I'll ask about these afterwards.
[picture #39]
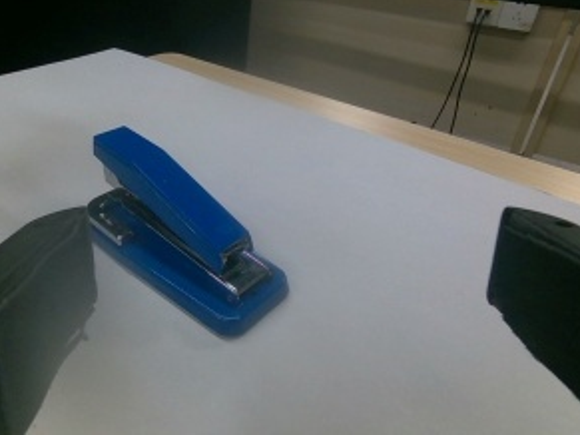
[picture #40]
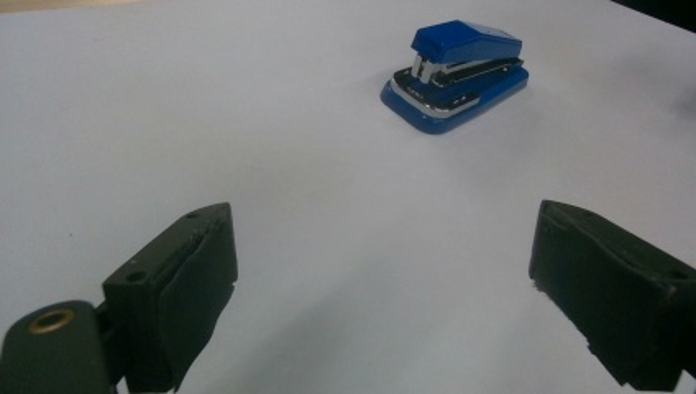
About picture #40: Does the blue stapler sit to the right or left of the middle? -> right
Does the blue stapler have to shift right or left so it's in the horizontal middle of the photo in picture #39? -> right
